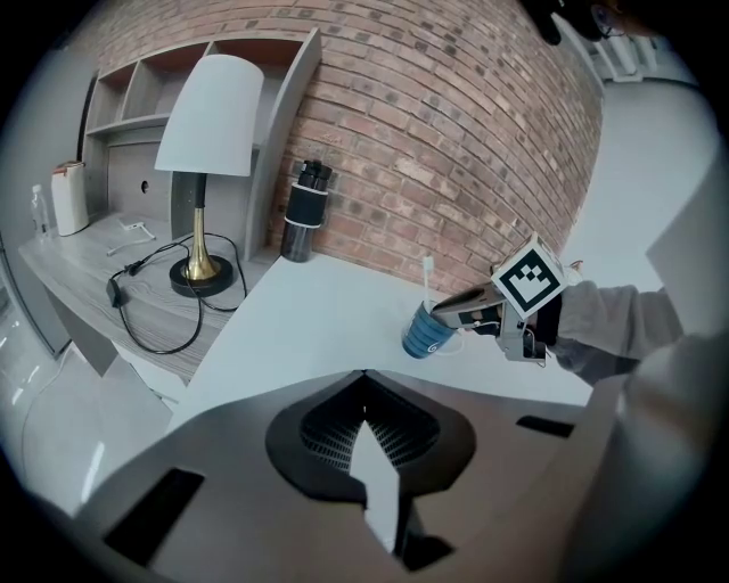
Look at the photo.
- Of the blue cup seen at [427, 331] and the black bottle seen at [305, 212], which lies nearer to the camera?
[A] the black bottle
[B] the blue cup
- B
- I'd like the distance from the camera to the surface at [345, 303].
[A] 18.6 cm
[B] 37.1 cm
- B
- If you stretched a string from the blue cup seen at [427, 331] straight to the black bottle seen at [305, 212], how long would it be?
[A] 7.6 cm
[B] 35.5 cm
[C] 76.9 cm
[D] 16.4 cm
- B
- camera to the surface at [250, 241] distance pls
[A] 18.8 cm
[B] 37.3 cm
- B
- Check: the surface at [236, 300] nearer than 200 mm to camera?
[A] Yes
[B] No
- B
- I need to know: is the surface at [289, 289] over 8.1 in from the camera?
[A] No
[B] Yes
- B
